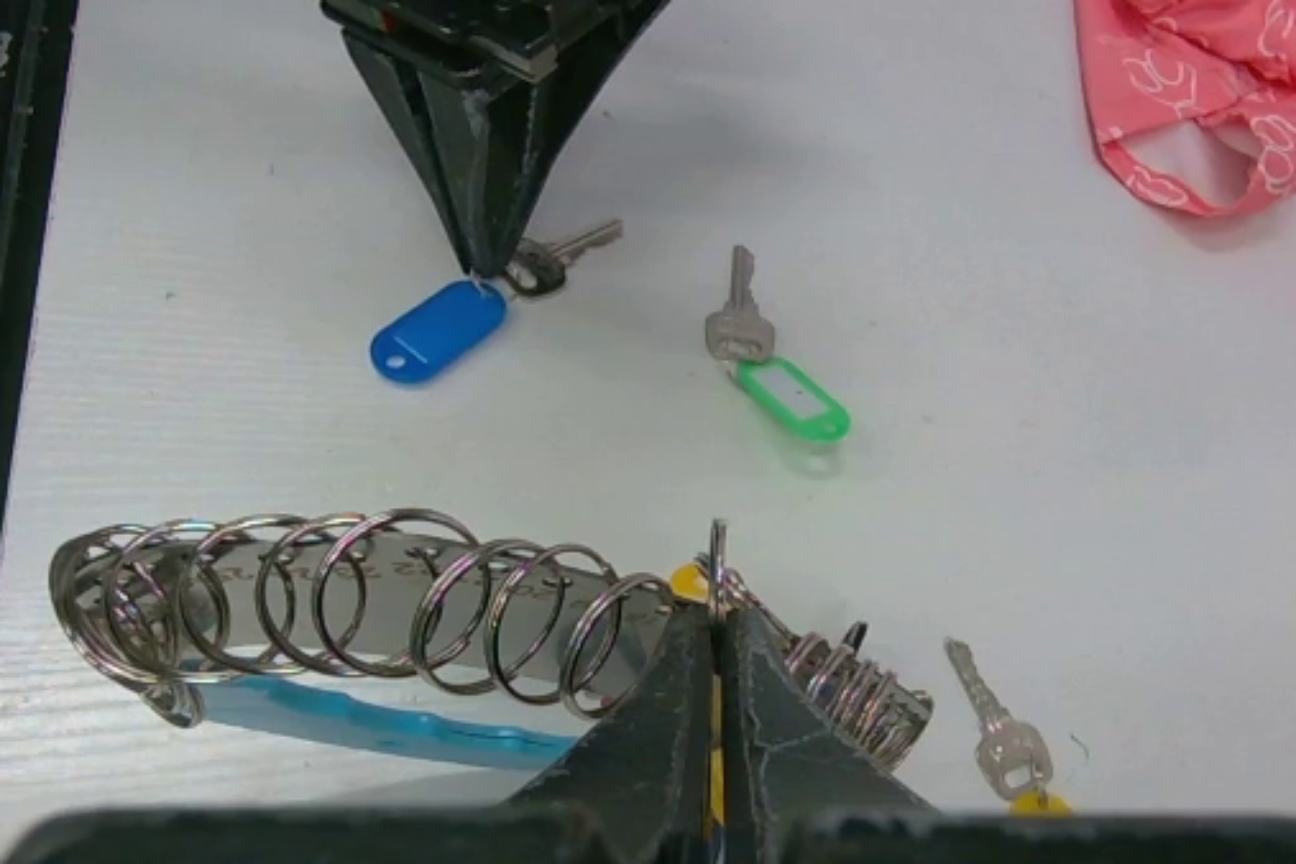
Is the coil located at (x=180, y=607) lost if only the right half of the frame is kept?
Yes
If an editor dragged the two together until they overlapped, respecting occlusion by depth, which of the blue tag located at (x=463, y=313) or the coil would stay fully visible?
The coil
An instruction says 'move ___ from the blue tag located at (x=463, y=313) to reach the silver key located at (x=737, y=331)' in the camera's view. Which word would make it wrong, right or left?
Left
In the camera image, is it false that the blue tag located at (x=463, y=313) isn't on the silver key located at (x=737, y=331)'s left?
Yes
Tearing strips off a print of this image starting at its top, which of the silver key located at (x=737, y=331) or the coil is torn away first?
The silver key
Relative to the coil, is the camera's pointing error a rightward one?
Yes
